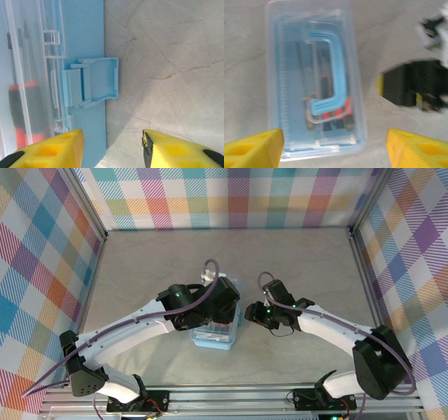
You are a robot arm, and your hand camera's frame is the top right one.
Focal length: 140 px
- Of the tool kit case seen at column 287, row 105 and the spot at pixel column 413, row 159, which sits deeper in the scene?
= tool kit case seen at column 287, row 105
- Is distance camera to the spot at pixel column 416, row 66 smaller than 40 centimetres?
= Yes
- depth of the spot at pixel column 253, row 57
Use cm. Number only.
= 33.2
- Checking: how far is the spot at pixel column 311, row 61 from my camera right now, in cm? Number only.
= 33.6
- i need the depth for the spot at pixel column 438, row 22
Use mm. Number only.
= 172
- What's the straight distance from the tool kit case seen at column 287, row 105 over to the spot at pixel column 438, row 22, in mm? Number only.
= 307
